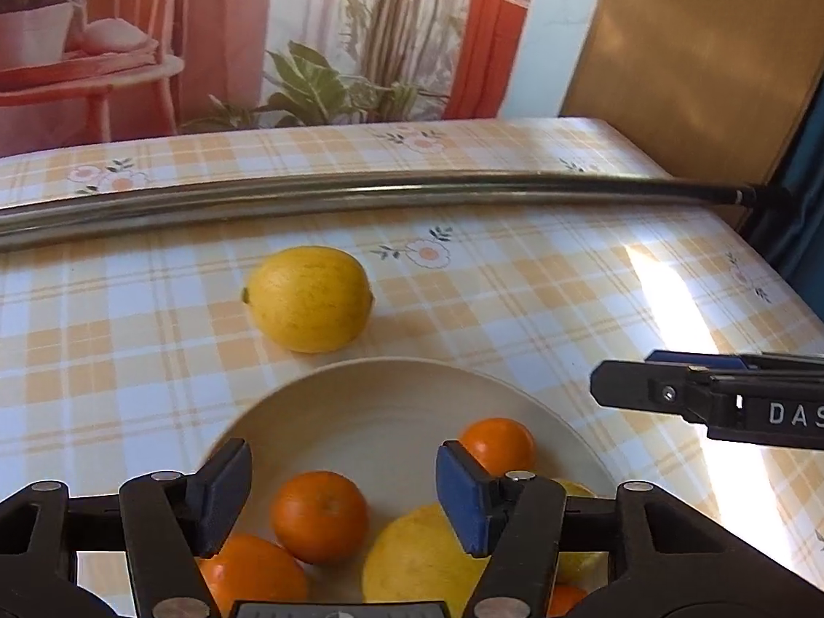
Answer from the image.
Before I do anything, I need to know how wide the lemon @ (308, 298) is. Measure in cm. Measured across, the lemon @ (308, 298) comes to 5.9 cm.
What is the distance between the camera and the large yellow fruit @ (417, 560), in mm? The depth of the large yellow fruit @ (417, 560) is 166 mm.
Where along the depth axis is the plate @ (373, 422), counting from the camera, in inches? The plate @ (373, 422) appears at a camera distance of 10.0 in.
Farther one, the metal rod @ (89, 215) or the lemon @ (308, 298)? Looking at the metal rod @ (89, 215) and the lemon @ (308, 298), the one further back is the metal rod.
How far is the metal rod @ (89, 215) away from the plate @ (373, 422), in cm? The direct distance between the metal rod @ (89, 215) and the plate @ (373, 422) works out to 21.5 cm.
